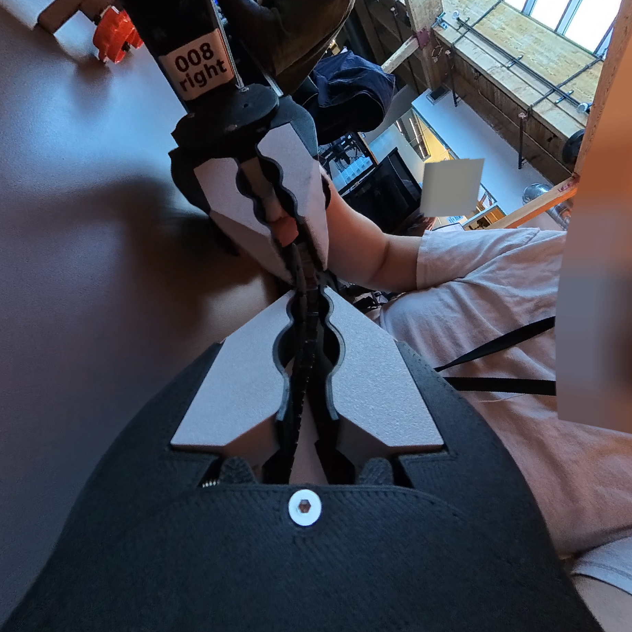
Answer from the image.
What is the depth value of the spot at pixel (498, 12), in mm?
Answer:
4384 millimeters
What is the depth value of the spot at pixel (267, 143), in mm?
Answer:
163 millimeters
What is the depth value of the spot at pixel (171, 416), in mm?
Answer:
71 millimeters
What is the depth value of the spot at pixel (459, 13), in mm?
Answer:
4723 millimeters
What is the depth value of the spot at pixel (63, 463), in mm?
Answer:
89 millimeters
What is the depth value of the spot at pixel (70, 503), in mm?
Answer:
86 millimeters
